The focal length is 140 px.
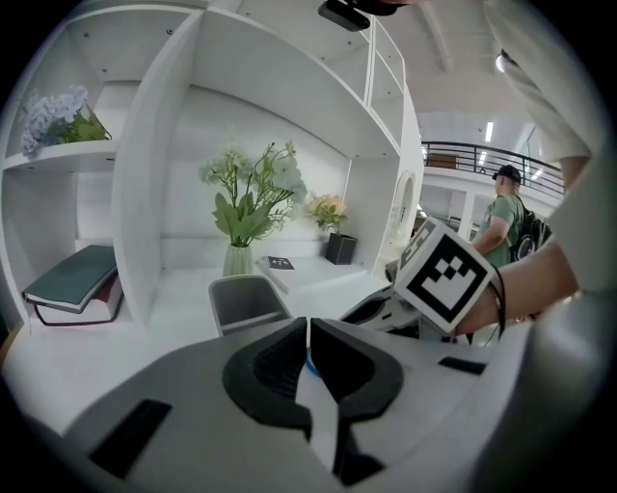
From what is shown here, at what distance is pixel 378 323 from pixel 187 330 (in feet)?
0.90

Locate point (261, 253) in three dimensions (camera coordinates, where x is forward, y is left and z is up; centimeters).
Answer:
(48.4, 16.0, -2.5)

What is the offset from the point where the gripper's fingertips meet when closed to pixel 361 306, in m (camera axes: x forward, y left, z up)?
(0.078, -0.065, -0.031)

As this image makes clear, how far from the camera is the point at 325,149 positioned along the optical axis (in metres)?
0.54

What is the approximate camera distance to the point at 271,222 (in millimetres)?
254

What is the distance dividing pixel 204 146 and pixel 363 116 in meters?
0.44

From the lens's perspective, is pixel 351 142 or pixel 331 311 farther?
pixel 351 142

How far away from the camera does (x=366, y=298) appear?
0.19m

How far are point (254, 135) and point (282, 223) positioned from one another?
327 millimetres

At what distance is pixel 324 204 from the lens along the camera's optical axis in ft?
1.70

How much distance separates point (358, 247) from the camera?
642 millimetres

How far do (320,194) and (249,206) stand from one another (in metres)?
0.45

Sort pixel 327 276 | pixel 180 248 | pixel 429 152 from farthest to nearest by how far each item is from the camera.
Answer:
1. pixel 429 152
2. pixel 327 276
3. pixel 180 248

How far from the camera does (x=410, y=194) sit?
56.54 inches

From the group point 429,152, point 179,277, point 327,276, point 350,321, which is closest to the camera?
point 350,321

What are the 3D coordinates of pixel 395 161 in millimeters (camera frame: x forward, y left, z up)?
(489, -354, 347)

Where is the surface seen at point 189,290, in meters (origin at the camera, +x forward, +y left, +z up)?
(0.260, 0.261, -0.097)

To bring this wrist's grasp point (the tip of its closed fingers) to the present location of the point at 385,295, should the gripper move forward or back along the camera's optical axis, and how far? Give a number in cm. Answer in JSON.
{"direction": "forward", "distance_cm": 5.8}

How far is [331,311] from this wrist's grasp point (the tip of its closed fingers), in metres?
0.22

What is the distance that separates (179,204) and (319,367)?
1.463ft

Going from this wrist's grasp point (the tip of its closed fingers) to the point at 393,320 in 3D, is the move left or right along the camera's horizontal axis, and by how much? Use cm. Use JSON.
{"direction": "right", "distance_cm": 7.0}

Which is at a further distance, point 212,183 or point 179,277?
point 179,277

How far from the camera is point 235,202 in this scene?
8.11 inches

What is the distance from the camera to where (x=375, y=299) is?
17.7cm

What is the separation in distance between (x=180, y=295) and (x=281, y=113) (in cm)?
56.8

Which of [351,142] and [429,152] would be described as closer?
[351,142]

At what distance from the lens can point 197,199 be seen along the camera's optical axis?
1.060 feet
